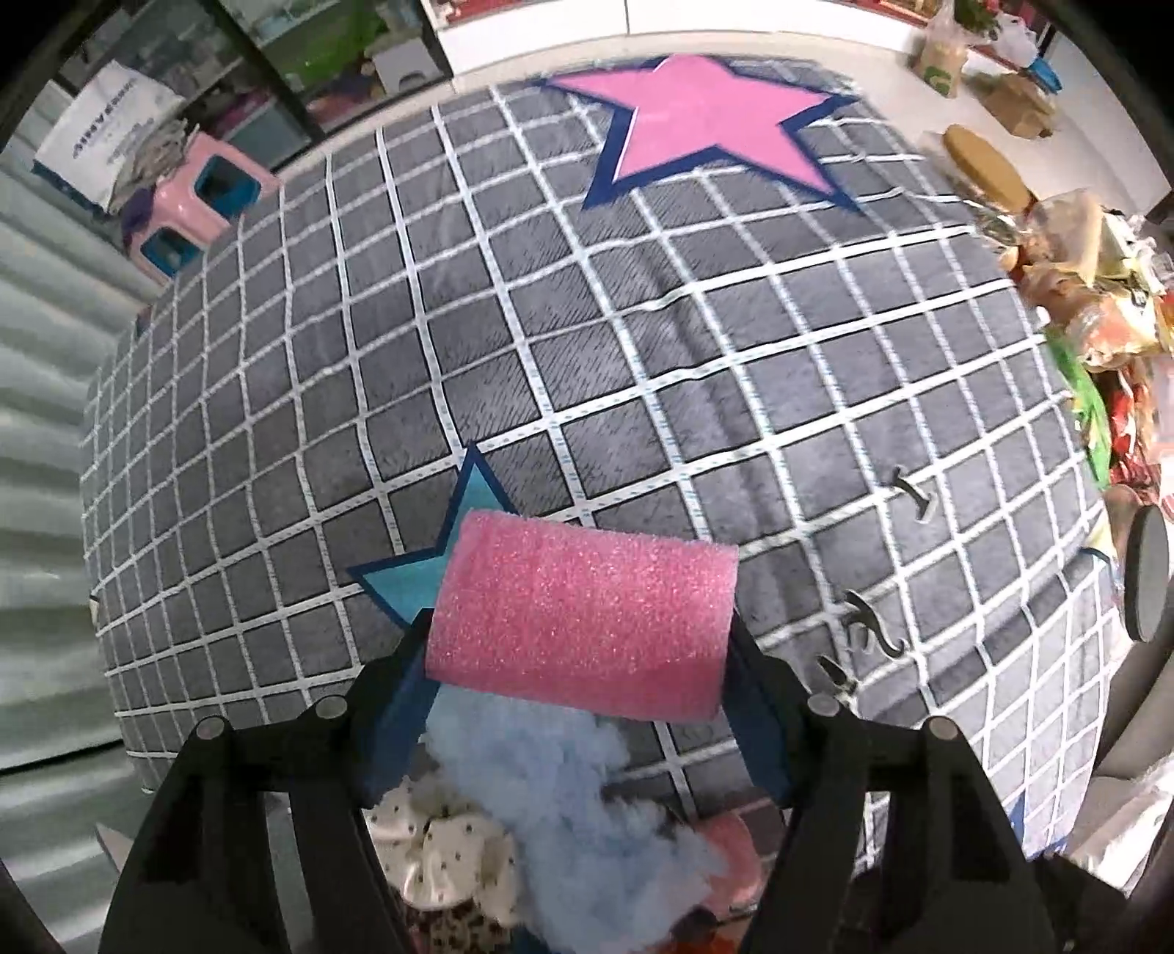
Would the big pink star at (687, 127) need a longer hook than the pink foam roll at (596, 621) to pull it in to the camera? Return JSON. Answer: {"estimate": "yes"}
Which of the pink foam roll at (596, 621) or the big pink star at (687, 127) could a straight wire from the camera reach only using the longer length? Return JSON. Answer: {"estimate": "the big pink star"}
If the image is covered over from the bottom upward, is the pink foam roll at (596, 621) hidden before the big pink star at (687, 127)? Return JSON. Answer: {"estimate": "yes"}
